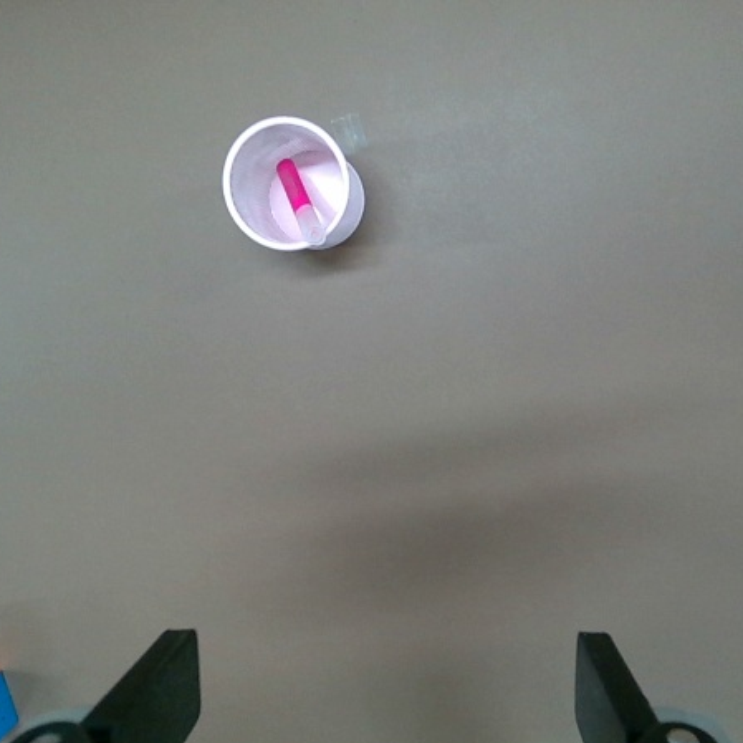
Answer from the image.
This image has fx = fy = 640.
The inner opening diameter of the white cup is 82 millimeters.
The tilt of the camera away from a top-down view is 11 deg.
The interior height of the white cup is 94 millimeters.
